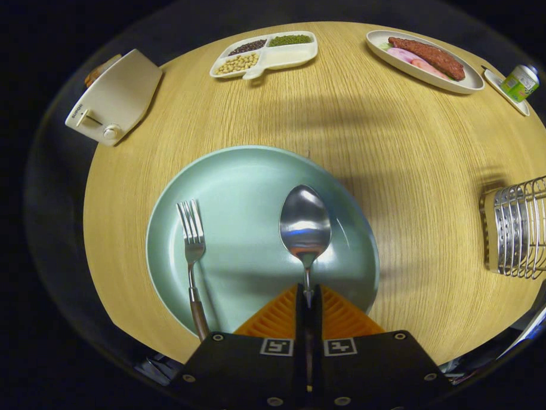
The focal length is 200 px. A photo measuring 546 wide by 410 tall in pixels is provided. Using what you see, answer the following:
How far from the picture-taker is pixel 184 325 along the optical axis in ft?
0.461

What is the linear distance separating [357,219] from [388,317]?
114 millimetres

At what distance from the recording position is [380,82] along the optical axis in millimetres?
167

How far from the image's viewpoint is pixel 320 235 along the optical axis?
0.138m

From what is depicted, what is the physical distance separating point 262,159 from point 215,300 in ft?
0.526

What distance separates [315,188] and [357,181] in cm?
4.1

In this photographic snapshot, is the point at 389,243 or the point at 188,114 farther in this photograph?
the point at 188,114

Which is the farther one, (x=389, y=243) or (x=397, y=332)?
(x=389, y=243)

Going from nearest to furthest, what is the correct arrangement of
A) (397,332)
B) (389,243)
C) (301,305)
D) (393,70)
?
(397,332) < (301,305) < (389,243) < (393,70)

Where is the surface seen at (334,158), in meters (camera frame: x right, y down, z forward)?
(0.054, -0.049, 0.167)

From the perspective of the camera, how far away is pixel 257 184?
170mm

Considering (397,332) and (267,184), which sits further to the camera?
(267,184)

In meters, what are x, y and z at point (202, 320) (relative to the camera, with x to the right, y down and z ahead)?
(-0.071, 0.118, 0.140)

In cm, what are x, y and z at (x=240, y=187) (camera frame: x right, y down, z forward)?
(-3.0, -1.7, 17.5)

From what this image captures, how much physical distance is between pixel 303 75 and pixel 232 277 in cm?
27.7

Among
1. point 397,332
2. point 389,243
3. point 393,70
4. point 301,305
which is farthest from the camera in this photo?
point 393,70

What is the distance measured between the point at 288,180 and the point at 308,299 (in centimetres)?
10.6

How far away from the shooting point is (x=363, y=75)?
0.175m

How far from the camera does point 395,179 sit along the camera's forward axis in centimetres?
14.7

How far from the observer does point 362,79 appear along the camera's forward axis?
0.174 meters

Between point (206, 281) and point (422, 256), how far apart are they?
0.205 m

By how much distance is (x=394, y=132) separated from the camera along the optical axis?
0.153m

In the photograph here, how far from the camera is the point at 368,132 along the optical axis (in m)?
0.161
